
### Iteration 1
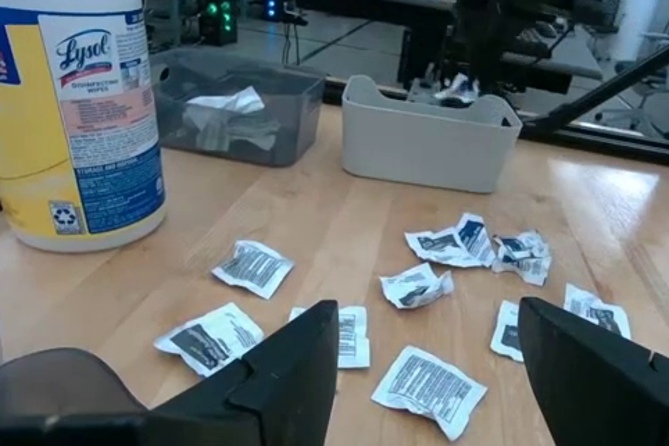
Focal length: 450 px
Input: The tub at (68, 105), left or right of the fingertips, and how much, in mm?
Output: left by 203 mm

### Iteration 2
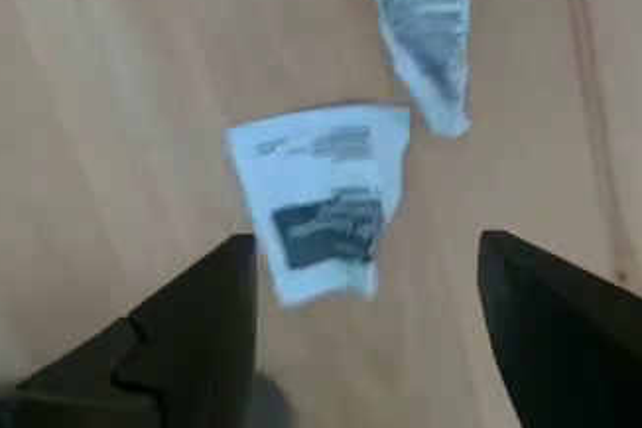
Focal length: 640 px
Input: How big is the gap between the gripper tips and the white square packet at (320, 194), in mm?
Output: about 72 mm
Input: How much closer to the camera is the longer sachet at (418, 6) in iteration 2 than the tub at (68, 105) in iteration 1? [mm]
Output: 109 mm
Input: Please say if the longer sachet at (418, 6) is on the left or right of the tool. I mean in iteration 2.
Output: right
